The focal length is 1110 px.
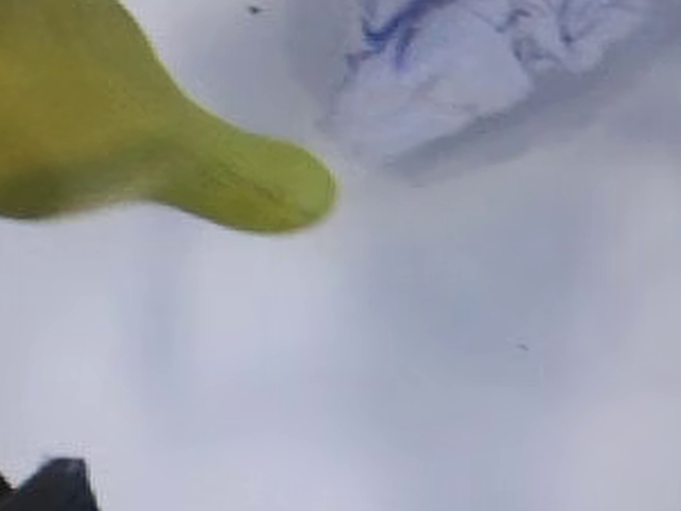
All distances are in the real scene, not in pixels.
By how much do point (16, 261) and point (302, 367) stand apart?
9.2cm

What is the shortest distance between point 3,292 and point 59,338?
0.022 metres

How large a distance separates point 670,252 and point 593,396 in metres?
0.050

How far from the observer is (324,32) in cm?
34.1

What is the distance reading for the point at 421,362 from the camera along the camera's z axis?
33.4 cm

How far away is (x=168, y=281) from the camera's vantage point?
339 millimetres

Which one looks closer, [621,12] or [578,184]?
[621,12]

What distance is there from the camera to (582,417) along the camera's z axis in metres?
0.330

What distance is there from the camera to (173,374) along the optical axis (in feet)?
1.107

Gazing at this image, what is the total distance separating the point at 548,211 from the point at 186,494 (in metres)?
0.138

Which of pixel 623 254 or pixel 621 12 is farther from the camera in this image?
pixel 623 254

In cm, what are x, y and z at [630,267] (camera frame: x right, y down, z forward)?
(8.8, 0.4, 33.2)

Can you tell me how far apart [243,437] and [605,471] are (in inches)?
4.29

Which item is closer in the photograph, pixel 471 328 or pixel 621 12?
pixel 621 12

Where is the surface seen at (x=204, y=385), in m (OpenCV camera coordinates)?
(-0.041, 0.039, 0.337)

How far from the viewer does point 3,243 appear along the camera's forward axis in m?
0.342

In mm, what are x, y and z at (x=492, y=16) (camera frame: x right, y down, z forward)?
(41, -64, 296)

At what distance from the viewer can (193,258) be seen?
0.339m

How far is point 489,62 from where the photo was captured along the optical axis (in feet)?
0.972

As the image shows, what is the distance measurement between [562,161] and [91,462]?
16.8cm

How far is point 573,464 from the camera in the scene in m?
0.330
